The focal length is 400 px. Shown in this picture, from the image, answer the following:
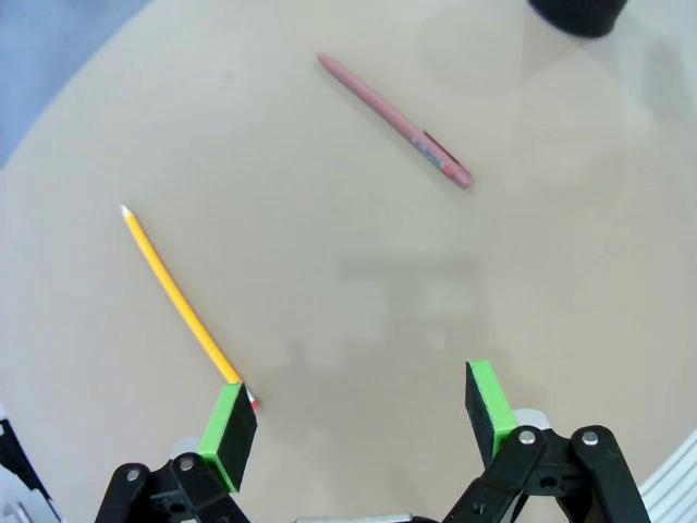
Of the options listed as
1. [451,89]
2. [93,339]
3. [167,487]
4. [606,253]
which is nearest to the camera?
[167,487]

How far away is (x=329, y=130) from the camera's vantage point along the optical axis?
257mm

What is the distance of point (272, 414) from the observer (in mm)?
249

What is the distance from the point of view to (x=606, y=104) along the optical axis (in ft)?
0.747

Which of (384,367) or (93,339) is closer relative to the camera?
(384,367)

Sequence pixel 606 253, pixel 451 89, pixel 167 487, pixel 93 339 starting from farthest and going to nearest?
pixel 93 339 → pixel 451 89 → pixel 606 253 → pixel 167 487

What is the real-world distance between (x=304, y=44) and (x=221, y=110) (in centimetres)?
8.1

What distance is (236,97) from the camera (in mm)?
270

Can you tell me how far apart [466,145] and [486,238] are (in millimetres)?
62

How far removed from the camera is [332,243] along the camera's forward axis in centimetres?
25.1

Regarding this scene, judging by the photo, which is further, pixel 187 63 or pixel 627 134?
pixel 187 63

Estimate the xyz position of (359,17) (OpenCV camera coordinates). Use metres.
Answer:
(0.007, -0.194, 0.260)

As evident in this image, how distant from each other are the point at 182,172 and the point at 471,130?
0.685 ft

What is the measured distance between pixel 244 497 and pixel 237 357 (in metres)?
0.106

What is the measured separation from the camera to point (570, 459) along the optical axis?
8.6 centimetres

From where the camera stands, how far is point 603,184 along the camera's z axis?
0.226 meters

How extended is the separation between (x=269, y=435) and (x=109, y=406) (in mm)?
145

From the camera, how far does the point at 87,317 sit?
0.278m

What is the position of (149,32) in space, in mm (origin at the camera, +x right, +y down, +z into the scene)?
(-192, -227, 292)

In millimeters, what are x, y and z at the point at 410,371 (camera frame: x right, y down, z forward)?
(36, 62, 238)

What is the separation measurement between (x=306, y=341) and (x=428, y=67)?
0.676ft

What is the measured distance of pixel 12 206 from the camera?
308mm

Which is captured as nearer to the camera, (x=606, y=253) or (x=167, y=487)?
(x=167, y=487)
